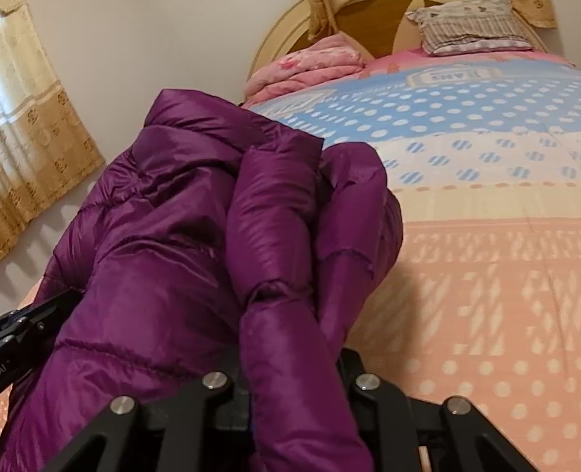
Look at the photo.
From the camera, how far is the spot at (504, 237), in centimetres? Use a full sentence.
The distance between the lens and the spot at (504, 237) is 22.3 cm.

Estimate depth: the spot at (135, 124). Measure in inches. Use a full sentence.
The spot at (135, 124) appears at a camera distance of 69.6 in.

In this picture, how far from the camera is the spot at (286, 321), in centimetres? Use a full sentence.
In camera coordinates, the spot at (286, 321) has a depth of 8.4 cm.

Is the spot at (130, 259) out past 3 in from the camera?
Yes.

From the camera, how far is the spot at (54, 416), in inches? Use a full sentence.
In this image, the depth of the spot at (54, 416) is roughly 2.7 in.

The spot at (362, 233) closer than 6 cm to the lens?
No.

